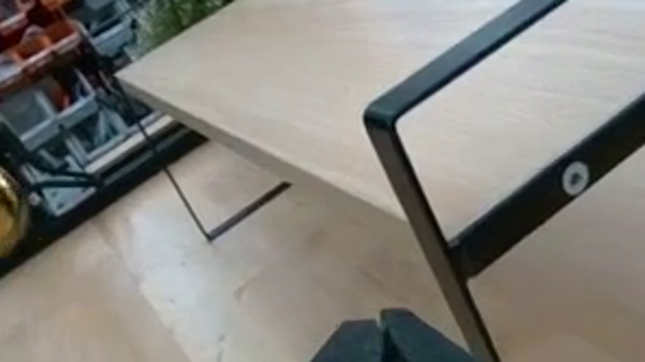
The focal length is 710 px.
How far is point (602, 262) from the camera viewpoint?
1.110 feet

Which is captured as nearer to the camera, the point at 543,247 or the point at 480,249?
the point at 480,249

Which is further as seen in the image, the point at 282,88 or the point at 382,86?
the point at 282,88

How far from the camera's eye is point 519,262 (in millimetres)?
366

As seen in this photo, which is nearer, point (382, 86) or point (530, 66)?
point (530, 66)

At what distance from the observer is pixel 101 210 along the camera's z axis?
73.6 cm

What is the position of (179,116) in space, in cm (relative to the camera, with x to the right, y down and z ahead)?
(-7.1, -3.1, 34.7)

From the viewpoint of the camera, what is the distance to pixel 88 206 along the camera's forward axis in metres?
0.731

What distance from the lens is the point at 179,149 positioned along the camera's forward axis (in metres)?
0.770

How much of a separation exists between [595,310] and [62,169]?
61.2cm

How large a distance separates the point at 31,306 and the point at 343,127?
479mm

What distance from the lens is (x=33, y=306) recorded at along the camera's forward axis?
59.9cm

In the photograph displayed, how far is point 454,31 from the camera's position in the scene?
0.250 meters

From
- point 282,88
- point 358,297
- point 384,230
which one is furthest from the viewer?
point 358,297

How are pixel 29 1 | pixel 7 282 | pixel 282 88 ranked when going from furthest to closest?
1. pixel 29 1
2. pixel 7 282
3. pixel 282 88

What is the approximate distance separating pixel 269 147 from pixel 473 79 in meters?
0.071

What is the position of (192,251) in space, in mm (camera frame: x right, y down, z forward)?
(-102, 56, 549)

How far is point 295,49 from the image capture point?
0.329m

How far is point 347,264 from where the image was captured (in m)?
0.436

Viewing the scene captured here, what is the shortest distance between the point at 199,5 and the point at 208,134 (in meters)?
0.342

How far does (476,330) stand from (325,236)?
33.0 centimetres

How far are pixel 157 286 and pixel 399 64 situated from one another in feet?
1.110

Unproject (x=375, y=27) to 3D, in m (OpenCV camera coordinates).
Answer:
(0.022, -0.064, 0.300)
